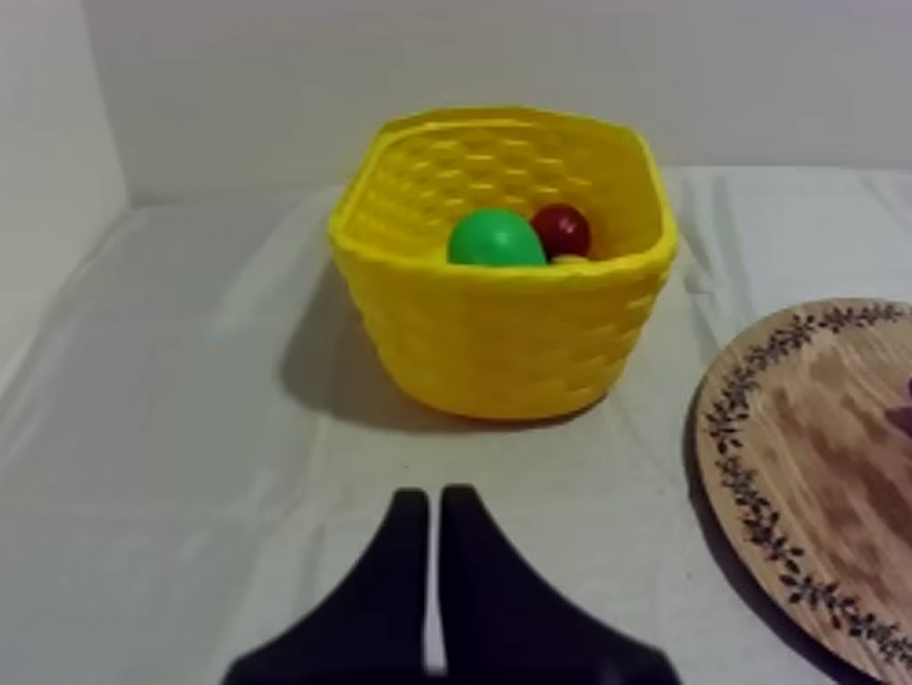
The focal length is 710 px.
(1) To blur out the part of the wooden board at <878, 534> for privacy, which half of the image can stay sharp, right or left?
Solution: Left.
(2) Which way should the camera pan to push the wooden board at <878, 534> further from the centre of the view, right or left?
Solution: Left.
